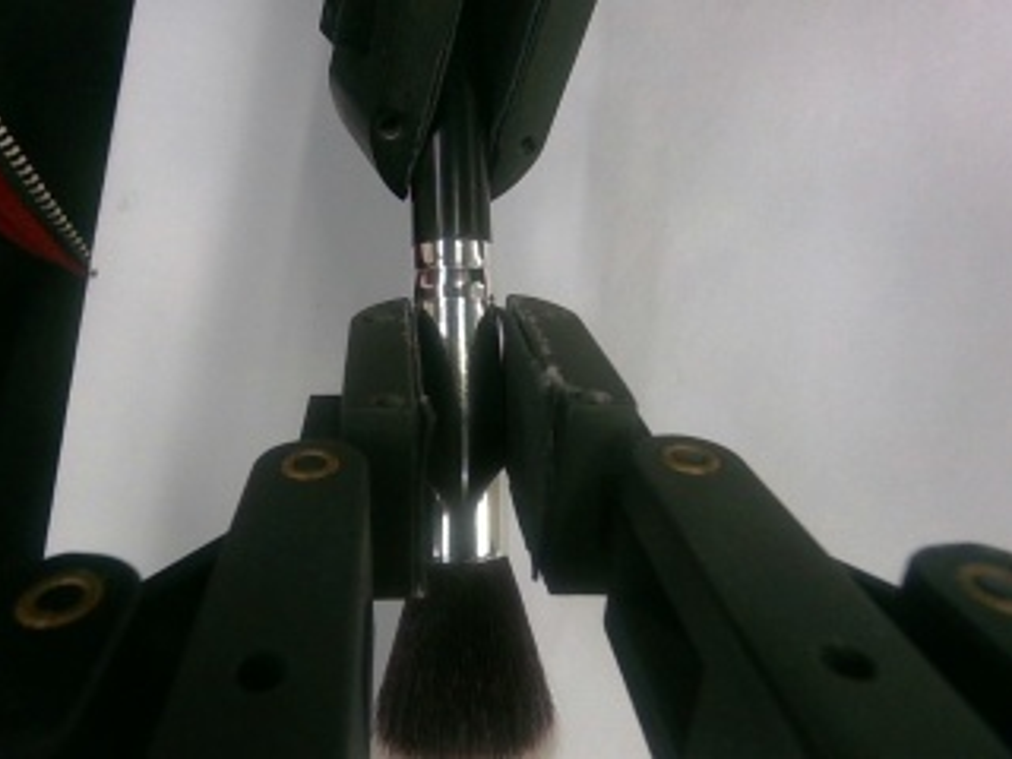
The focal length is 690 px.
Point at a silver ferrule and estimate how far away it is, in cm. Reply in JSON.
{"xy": [450, 260], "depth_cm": 9.1}
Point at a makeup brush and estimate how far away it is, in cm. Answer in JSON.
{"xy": [463, 697], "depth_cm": 8.5}
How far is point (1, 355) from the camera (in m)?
0.185
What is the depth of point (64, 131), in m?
0.184
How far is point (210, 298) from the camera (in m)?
0.179
